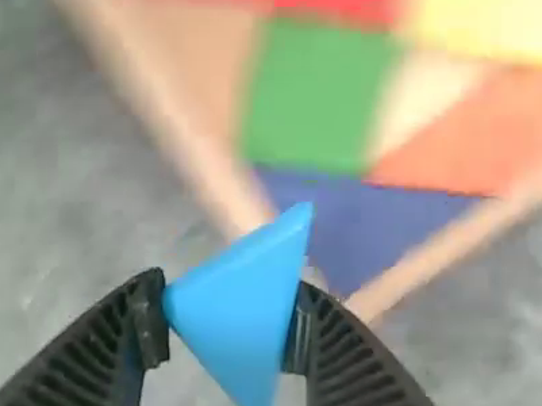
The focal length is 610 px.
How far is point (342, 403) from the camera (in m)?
0.09
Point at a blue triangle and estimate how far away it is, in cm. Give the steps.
Position in the image: (243, 316)
Endpoints: (165, 292), (291, 318)
Apparent size = √((291 - 165)² + (318 - 292)²) = 129 px
Real size ≈ 2.5 cm
Depth = focal length · real size / apparent size = 610 · 2.5 / 129 = 11.8 cm
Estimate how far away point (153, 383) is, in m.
0.17
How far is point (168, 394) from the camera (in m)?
0.17
